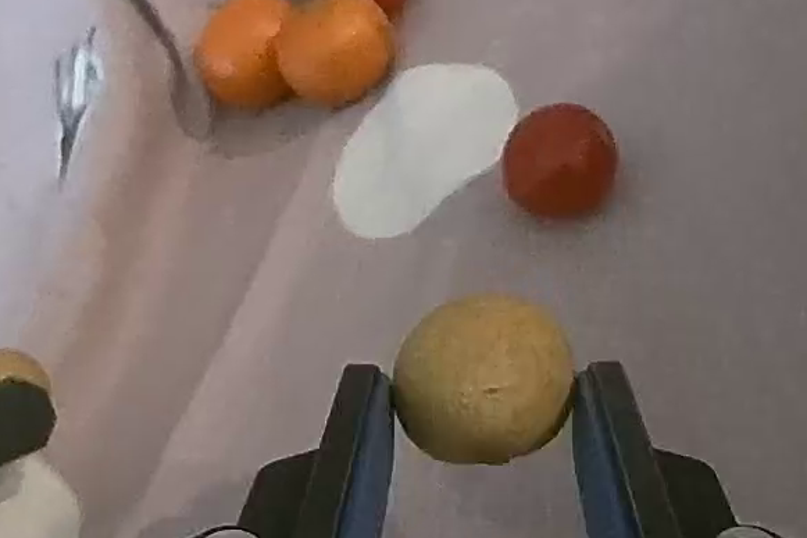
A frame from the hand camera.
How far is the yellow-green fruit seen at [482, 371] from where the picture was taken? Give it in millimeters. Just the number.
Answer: 111
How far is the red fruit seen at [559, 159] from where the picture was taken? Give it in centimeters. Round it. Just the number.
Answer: 20
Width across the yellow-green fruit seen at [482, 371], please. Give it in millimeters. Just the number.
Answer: 25
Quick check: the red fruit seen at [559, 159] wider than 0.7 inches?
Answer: Yes
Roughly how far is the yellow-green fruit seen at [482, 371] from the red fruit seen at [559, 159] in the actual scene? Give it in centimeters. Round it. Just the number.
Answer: 10
